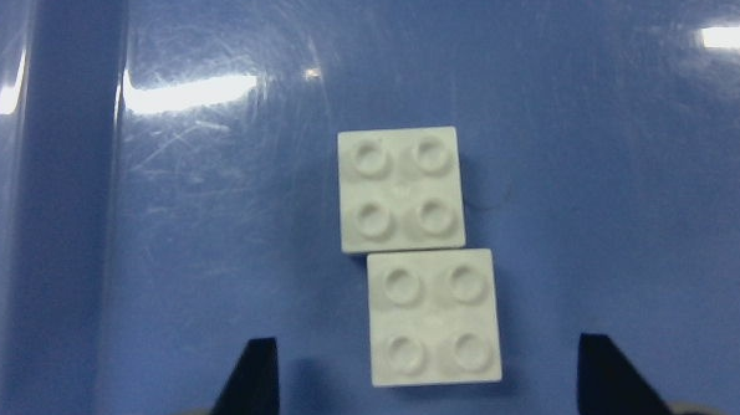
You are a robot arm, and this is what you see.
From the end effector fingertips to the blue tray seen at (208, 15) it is 12.3 centimeters.
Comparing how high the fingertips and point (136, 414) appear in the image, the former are higher.
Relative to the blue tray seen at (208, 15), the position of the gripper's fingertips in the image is lower.
